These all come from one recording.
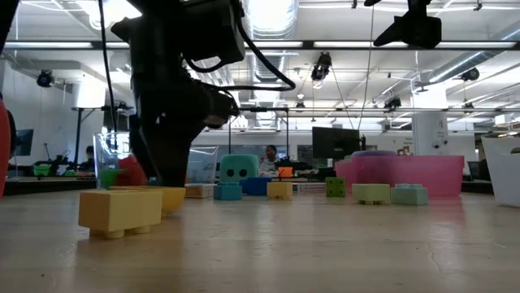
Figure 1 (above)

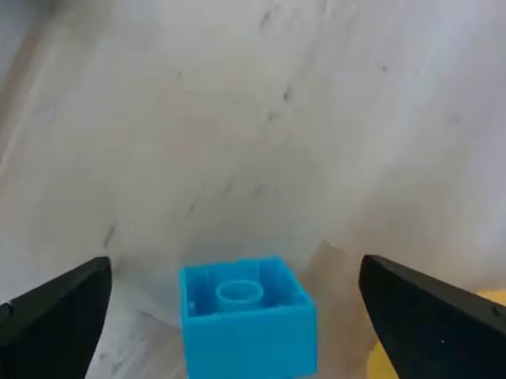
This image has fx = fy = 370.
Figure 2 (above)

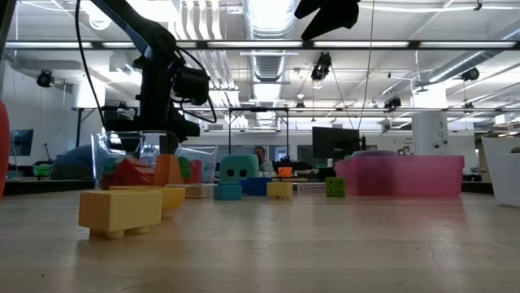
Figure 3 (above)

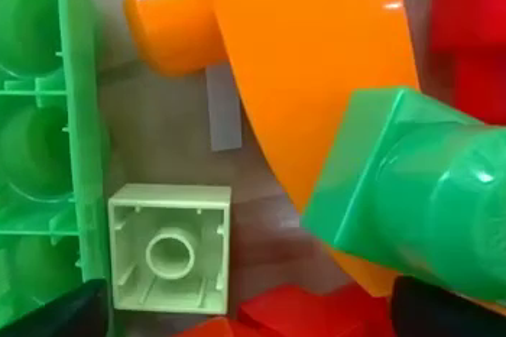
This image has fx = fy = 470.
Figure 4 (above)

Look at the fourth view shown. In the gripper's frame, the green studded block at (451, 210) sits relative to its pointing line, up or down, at 33mm up.
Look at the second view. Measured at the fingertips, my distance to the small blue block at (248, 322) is 27mm.
